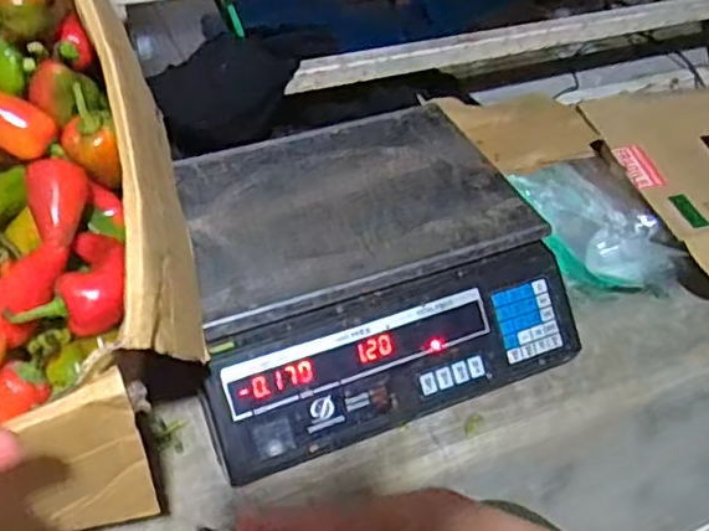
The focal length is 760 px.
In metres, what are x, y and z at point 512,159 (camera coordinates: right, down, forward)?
(0.183, -0.123, 0.877)

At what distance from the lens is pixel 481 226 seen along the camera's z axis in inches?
27.09

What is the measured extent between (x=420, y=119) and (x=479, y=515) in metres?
0.557

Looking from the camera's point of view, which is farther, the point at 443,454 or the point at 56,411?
the point at 443,454

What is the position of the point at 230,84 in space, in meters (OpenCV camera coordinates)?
(-0.129, -0.188, 0.794)

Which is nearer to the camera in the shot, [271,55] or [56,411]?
[56,411]

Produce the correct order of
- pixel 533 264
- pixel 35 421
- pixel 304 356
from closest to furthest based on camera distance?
pixel 35 421, pixel 304 356, pixel 533 264

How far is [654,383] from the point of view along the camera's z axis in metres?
0.730

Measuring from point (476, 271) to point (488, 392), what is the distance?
0.111 metres

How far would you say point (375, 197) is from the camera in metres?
0.719

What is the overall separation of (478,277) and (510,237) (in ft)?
0.169

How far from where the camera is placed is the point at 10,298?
0.467m

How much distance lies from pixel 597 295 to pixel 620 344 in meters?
0.064

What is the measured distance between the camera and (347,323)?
63.3cm

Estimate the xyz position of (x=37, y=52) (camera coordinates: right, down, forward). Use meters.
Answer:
(-0.204, -0.137, 0.495)

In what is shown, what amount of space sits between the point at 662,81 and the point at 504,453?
686 millimetres

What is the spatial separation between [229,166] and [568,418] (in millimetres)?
398

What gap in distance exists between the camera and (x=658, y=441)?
0.800 m

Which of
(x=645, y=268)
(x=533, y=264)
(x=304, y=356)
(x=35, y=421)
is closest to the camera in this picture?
(x=35, y=421)

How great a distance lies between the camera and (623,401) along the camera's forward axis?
720 millimetres

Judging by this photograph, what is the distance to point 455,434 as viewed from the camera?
65.6 centimetres

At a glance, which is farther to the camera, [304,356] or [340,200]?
[340,200]

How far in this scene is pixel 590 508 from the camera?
0.817m
